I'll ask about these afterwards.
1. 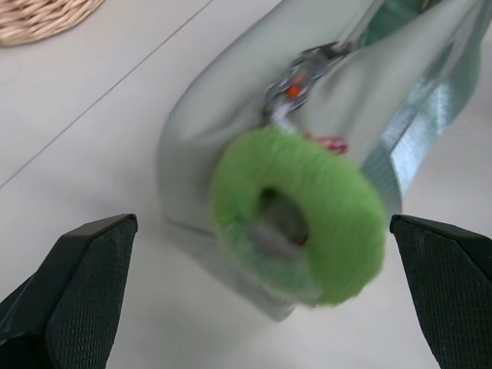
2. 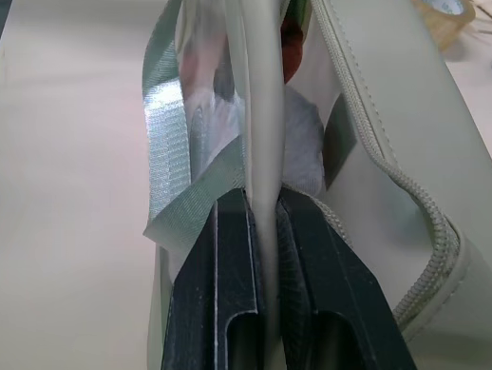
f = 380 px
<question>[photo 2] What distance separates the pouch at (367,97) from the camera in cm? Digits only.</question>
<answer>9.9</answer>
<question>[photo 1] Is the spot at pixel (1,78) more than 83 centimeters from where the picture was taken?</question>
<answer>no</answer>
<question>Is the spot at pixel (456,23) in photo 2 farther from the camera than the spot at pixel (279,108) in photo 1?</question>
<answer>yes</answer>
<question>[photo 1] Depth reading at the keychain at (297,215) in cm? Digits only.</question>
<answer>12.2</answer>
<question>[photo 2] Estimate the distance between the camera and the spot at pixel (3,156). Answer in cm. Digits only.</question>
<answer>23.4</answer>
